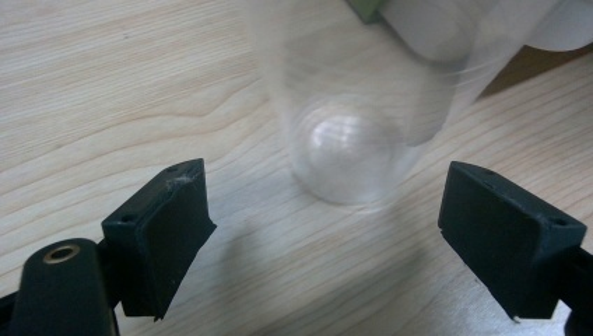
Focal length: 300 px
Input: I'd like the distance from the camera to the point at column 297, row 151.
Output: 130 millimeters
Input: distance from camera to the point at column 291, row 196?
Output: 121 millimeters
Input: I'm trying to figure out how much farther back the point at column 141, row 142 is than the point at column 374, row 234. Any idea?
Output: 26 millimeters
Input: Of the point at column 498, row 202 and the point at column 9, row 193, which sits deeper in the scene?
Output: The point at column 9, row 193
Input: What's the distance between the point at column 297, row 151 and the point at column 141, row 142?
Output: 72 millimeters
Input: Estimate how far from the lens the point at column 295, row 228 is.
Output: 115 millimeters
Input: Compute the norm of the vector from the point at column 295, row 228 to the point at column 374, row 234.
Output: 29 millimeters
